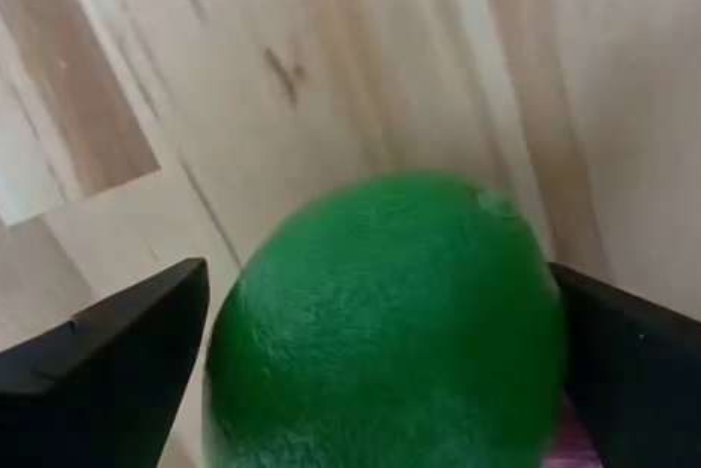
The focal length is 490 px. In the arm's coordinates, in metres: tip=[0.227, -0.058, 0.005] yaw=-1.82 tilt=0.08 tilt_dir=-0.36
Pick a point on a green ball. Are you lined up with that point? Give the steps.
Green ball: at (385, 362)
Spot straight below the gripper: (381, 284)
Gap right in the image: about -0.003 m
Gap up in the image: about 0.002 m
Image right, in the arm's axes = (cos(yaw), sin(yaw)) = (cos(-1.82), sin(-1.82)) = (-0.247, -0.969)
Image up, in the arm's axes = (-sin(yaw), cos(yaw)) = (0.969, -0.247)
Move = gap right * image right + gap up * image up = -0.003 * (-0.247, -0.969) + 0.002 * (0.969, -0.247) = (0.003, 0.002) m
New position = tip + move = (0.227, -0.058) + (0.003, 0.002) = (0.230, -0.056) m
Length of the move = sqrt(0.003^2 + 0.002^2) = 0.004 m
Lined up (within 0.02 m)? 0.004 < 0.02, so yes
